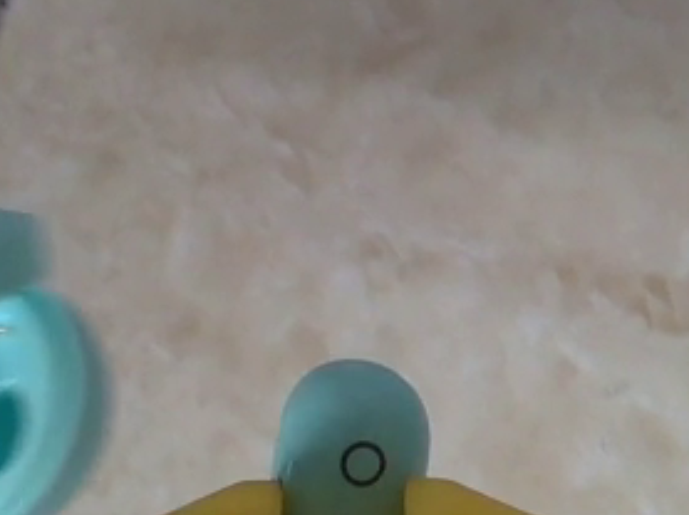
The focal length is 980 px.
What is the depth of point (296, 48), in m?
0.520
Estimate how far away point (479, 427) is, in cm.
39.8
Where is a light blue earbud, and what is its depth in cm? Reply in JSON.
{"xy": [353, 427], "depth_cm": 9.1}
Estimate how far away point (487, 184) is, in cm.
42.9
